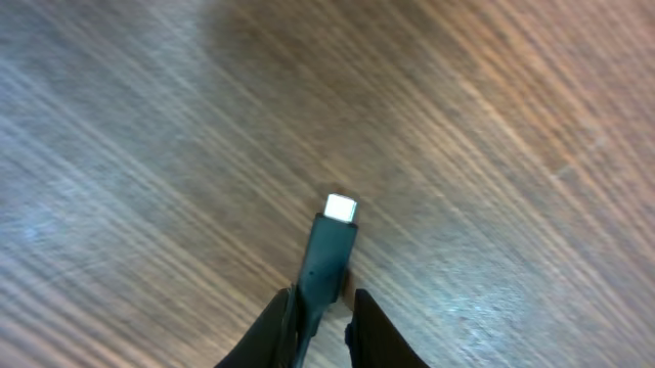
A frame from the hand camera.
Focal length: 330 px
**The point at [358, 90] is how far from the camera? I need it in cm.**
9.1

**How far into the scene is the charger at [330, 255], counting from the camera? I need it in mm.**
95

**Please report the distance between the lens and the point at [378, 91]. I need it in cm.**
9.1

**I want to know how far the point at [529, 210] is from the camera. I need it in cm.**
10.0

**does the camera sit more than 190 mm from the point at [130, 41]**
no

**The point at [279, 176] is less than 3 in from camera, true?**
no

